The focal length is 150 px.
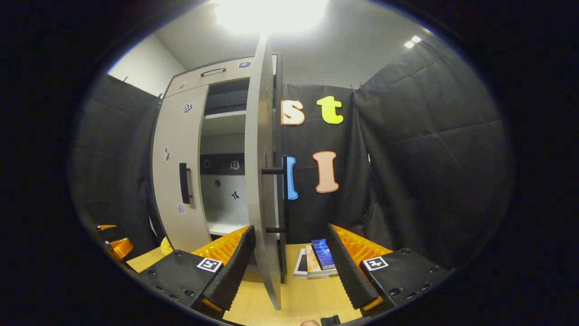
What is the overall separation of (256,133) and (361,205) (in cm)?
81.3

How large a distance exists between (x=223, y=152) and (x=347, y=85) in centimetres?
93.2

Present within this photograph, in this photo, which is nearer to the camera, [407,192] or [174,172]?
[174,172]

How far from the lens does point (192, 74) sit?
34.0 centimetres

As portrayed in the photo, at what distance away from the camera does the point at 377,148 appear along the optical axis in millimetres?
672

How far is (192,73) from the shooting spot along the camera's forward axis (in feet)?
1.11

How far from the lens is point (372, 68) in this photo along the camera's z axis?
0.81 meters

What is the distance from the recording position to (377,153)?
67.8 cm

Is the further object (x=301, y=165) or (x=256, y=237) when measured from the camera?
(x=301, y=165)

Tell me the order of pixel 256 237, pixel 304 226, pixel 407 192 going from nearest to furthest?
pixel 256 237 < pixel 407 192 < pixel 304 226

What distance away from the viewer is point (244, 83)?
38.2cm

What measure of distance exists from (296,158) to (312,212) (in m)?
0.36

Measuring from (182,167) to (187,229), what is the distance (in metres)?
0.25

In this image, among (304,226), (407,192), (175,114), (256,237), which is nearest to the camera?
(256,237)

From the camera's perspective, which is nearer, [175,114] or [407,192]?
[175,114]

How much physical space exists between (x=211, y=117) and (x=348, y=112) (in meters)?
0.78

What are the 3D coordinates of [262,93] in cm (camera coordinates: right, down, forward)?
(-3.9, -11.5, 17.5)

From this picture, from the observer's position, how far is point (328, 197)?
0.79 meters

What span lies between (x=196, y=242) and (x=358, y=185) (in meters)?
0.85

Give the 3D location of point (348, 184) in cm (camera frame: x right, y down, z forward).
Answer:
(34.0, 12.0, 79.2)

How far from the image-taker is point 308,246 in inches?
25.16

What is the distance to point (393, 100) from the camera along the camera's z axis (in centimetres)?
47.0

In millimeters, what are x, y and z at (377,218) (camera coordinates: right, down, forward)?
(501, 341, 679)
